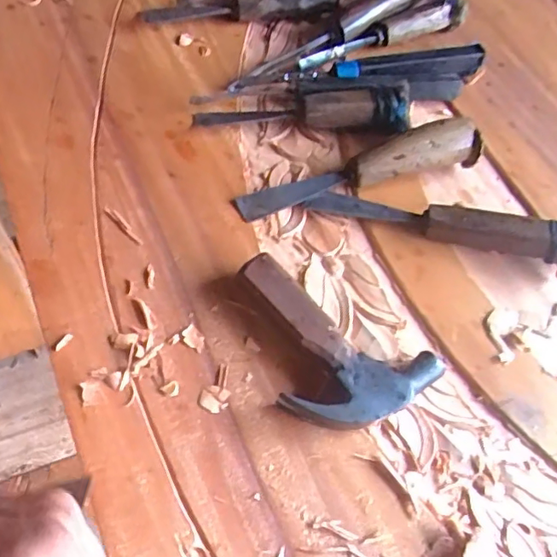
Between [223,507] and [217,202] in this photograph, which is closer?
[223,507]

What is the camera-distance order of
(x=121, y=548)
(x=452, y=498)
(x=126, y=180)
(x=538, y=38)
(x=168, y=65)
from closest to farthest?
(x=121, y=548)
(x=452, y=498)
(x=126, y=180)
(x=168, y=65)
(x=538, y=38)

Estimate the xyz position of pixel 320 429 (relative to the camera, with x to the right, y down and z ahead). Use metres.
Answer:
(0.028, 0.103, 0.384)

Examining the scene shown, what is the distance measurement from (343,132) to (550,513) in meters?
0.335

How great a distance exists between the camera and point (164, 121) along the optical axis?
1.629 feet

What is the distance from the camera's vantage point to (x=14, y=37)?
0.518 meters

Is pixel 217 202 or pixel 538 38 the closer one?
pixel 217 202

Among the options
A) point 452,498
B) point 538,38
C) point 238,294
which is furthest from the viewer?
point 538,38

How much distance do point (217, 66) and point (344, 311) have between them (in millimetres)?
273

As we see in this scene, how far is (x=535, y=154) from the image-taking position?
1.723 feet

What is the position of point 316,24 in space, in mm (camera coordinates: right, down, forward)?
(38, -257, 574)

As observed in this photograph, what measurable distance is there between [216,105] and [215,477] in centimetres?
31.9

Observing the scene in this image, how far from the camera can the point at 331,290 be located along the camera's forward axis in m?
0.443

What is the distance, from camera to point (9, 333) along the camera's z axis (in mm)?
1196

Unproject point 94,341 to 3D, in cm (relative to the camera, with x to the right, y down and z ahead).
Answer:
(-13.2, 4.5, 39.5)

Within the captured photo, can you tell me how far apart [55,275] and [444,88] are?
38.6cm

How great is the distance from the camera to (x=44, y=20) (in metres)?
0.529

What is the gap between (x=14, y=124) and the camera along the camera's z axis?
478 mm

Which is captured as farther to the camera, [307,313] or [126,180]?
[126,180]

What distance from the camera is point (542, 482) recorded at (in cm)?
39.0

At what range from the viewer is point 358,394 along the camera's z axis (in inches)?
14.85

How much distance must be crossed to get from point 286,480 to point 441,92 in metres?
0.381

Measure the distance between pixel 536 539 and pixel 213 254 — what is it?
295 mm
